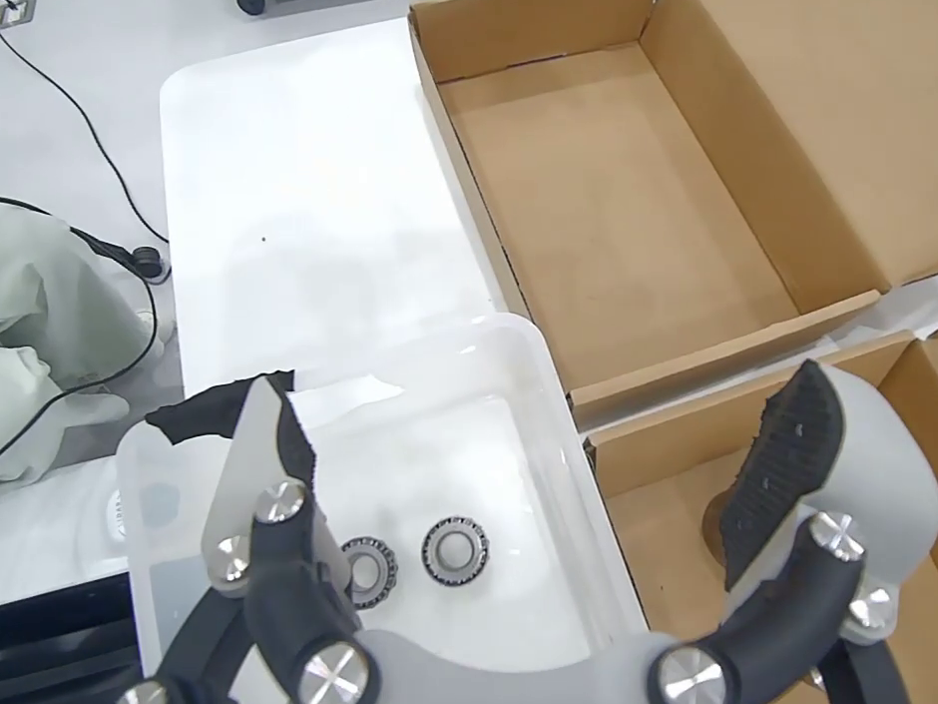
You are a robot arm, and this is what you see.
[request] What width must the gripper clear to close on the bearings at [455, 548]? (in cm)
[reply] roughly 4 centimetres
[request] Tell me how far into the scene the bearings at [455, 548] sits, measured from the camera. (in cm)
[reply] roughly 27 centimetres
